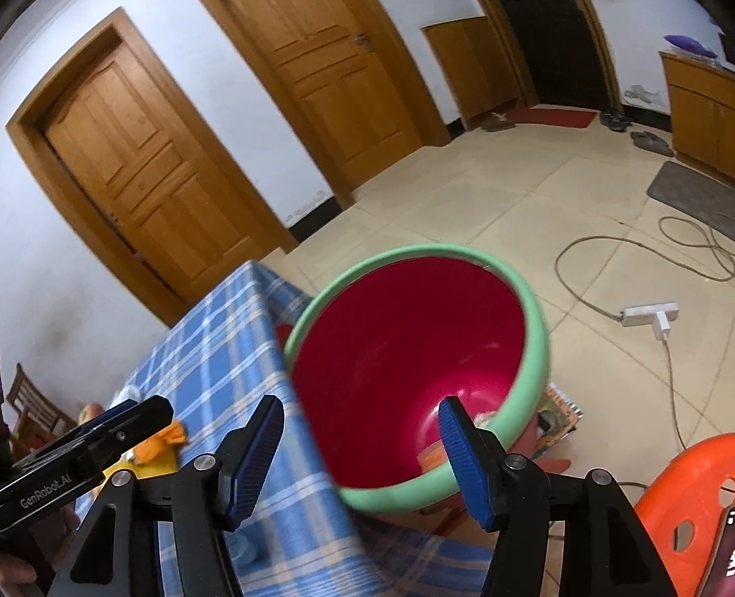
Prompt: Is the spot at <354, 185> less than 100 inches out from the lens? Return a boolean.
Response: True

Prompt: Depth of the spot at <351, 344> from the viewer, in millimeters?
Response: 356 millimeters

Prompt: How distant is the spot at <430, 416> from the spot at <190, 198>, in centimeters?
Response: 188.0 centimeters

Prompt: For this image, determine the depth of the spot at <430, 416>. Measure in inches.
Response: 16.8 inches

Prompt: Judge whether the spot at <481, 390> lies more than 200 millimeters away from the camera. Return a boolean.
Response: True

